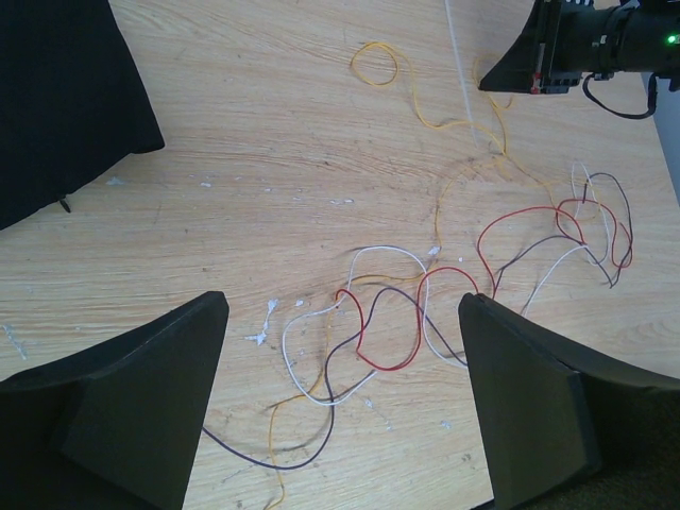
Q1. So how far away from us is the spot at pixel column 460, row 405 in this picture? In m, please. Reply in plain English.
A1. In camera coordinates, the spot at pixel column 460, row 405 has a depth of 0.41 metres.

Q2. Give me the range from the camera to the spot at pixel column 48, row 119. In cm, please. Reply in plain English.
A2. In this image, the depth of the spot at pixel column 48, row 119 is roughly 27 centimetres.

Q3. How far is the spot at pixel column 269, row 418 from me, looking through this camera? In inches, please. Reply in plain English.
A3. The camera sees the spot at pixel column 269, row 418 at a depth of 13 inches.

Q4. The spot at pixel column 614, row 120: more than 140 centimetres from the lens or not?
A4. No

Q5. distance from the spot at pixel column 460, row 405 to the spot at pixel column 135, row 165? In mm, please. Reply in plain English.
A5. Measured in 3D, the distance from the spot at pixel column 460, row 405 to the spot at pixel column 135, row 165 is 362 millimetres.

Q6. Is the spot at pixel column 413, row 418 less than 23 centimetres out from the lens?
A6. No

